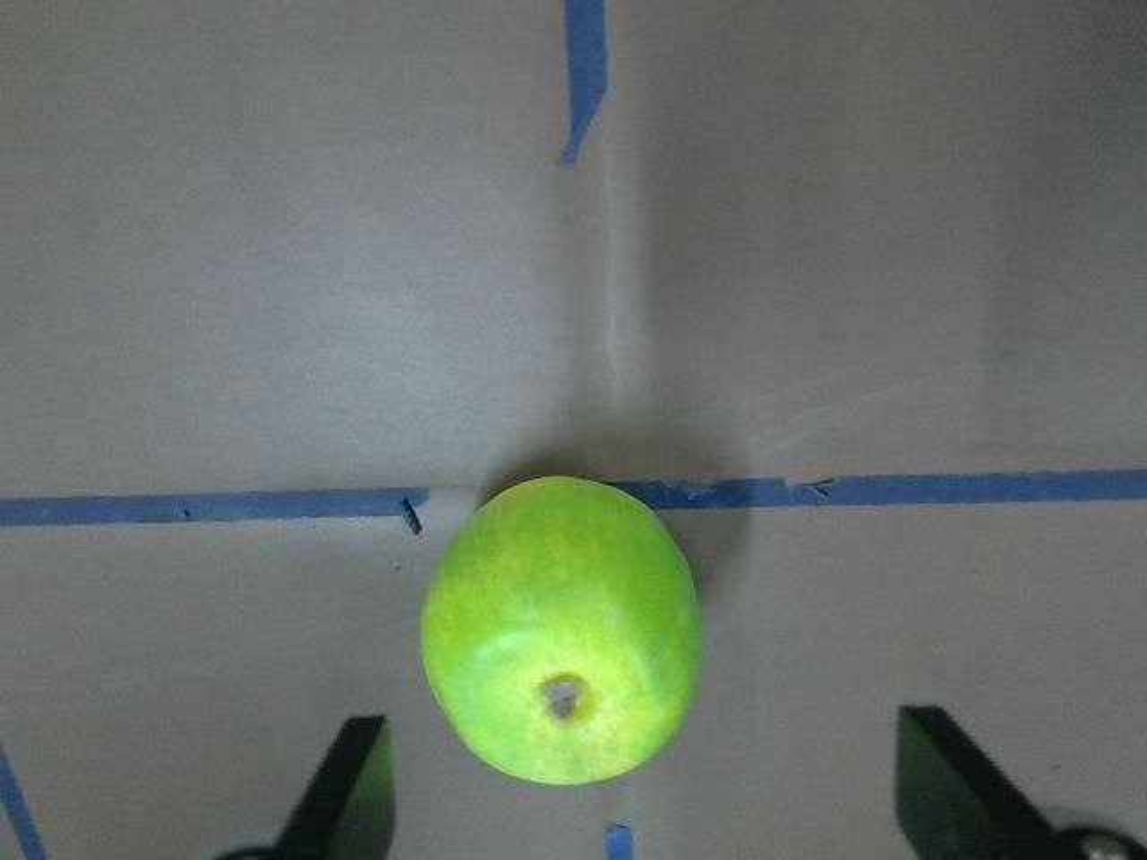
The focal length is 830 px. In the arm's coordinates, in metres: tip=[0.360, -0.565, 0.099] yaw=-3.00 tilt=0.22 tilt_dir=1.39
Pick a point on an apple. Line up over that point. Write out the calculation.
Apple: at (563, 619)
Spot straight below the gripper: (638, 613)
Error right in the picture ≈ -0.018 m
Error up in the picture ≈ -0.001 m
Picture right, in the arm's axes = (cos(yaw), sin(yaw)) = (cos(-3.00), sin(-3.00)) = (-0.990, -0.141)
Picture up, in the arm's axes = (-sin(yaw), cos(yaw)) = (0.141, -0.990)
Move = error right × picture right + error up × picture up = -0.018 × (-0.990, -0.141) + (-0.001) × (0.141, -0.990) = (0.018, 0.004) m
Goal = tip + move = (0.360, -0.565) + (0.018, 0.004) = (0.378, -0.561) m
Length of the move = √(0.018² + 0.004²) = 0.018 m
Lined up before moving (within 0.02 m)? 0.018 < 0.02, so yes
